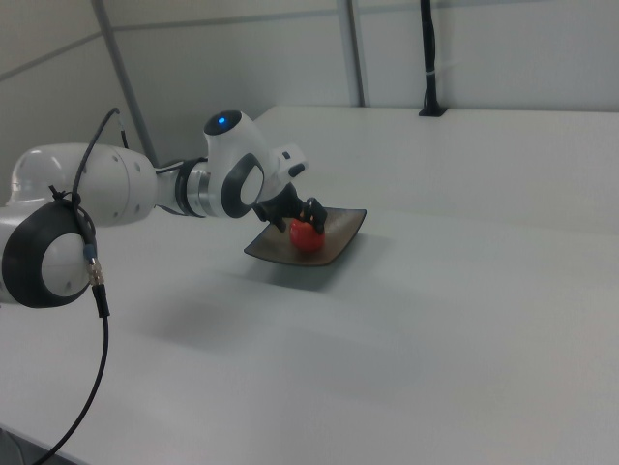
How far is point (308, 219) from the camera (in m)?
1.170
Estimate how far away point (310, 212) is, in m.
1.139
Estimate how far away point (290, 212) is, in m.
1.158
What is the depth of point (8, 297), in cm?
61.9
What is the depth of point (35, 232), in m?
0.602
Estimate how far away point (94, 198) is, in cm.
71.0
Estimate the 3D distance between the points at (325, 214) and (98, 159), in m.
0.537
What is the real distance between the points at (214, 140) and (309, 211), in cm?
25.9
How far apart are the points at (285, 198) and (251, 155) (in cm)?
14.6
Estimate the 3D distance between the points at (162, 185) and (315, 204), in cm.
30.8
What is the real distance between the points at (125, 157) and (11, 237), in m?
0.197
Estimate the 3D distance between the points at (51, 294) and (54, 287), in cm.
0.8
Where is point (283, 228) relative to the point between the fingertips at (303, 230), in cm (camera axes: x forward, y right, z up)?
1.6, -4.2, 0.4
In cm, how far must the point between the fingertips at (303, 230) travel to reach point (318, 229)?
5.3
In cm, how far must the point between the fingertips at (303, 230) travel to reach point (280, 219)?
5.4
